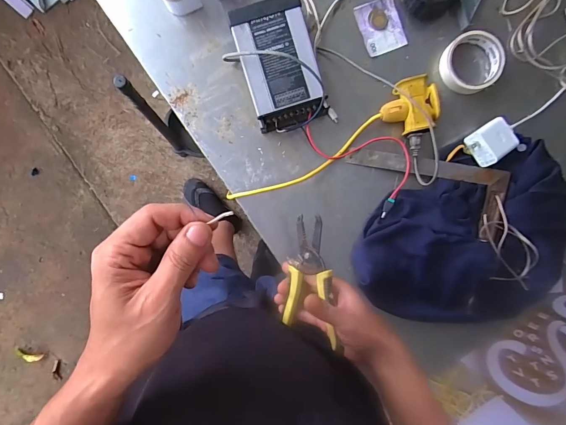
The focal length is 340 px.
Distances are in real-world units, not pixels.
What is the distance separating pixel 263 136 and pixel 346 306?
310mm

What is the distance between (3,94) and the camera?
1.283 metres

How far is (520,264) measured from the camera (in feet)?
1.749

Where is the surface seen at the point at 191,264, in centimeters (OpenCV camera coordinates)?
(-6.2, 3.5, 22.4)

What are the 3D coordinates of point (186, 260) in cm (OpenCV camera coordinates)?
(-6.4, 3.2, 22.2)

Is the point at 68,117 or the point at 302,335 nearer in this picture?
the point at 302,335

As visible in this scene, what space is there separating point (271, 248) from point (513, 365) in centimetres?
109.3

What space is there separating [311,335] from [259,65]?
0.386 metres

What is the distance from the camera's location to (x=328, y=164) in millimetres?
543

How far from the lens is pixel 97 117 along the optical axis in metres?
1.292

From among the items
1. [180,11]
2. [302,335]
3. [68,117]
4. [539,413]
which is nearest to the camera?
[302,335]

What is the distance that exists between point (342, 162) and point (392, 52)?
198mm

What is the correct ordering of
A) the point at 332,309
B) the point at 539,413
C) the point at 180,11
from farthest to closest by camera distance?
the point at 539,413, the point at 180,11, the point at 332,309

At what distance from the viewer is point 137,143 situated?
1.299m

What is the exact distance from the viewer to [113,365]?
21.3 cm

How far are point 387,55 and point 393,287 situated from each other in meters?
0.378

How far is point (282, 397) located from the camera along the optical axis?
27.9 cm

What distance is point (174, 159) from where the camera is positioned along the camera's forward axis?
1296 mm

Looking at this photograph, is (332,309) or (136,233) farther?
(332,309)

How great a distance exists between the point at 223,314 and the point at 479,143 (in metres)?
0.450

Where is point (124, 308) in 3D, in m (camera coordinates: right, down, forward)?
(-0.099, 0.060, 0.207)

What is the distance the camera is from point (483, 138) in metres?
0.516

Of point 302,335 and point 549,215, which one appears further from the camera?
point 549,215
